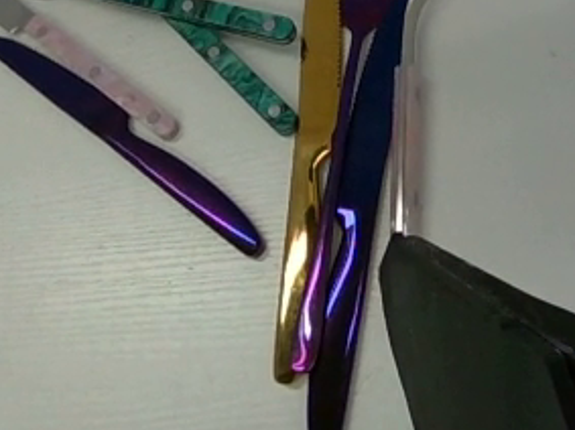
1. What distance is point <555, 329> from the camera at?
Approx. 10.2 cm.
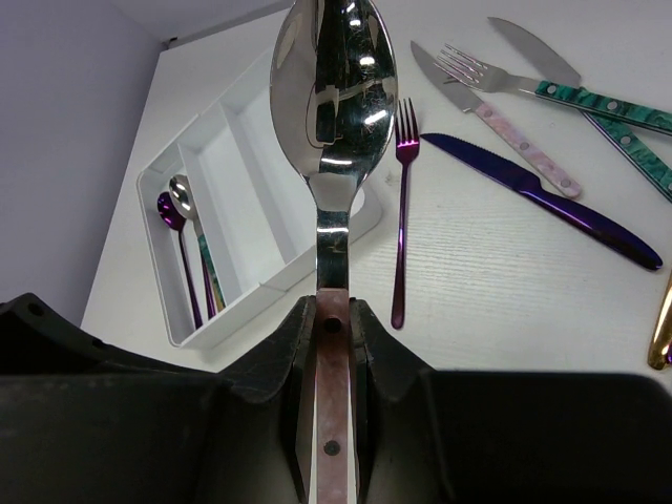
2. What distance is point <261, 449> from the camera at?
Approx. 5.4 cm.
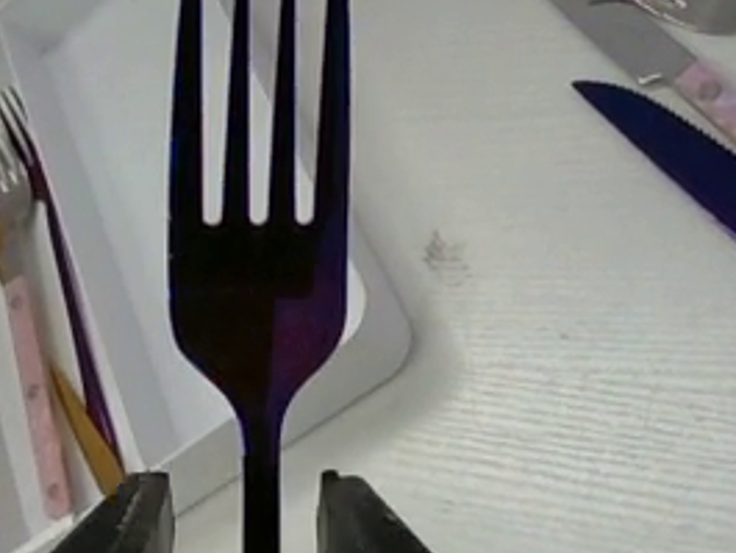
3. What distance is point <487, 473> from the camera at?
Approx. 35.5 cm.
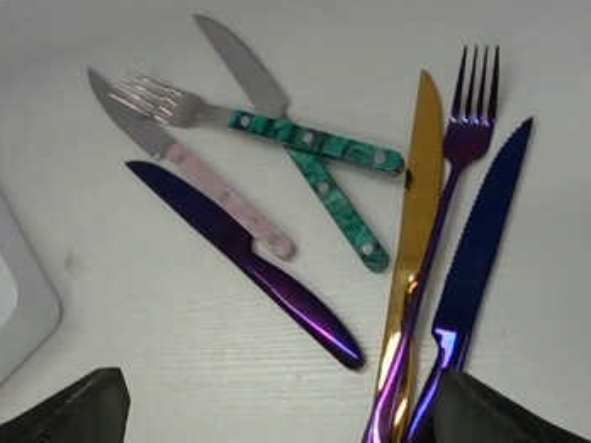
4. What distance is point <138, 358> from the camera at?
Approx. 38.2 cm.
